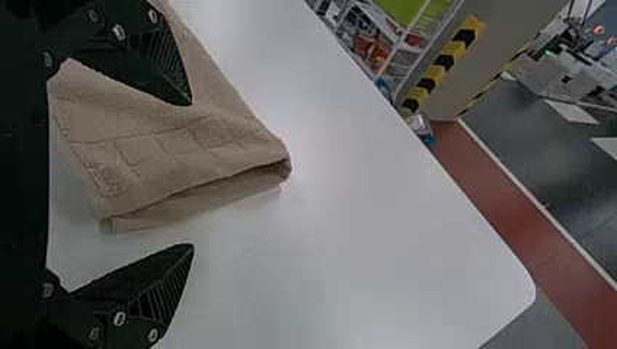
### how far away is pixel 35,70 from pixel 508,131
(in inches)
162.1 in.

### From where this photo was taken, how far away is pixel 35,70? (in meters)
0.096 m.

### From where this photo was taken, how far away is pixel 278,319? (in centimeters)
21.8 cm.

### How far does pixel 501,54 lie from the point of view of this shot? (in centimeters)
233.6 cm.

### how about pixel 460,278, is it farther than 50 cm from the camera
No.

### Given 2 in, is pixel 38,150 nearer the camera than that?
No.

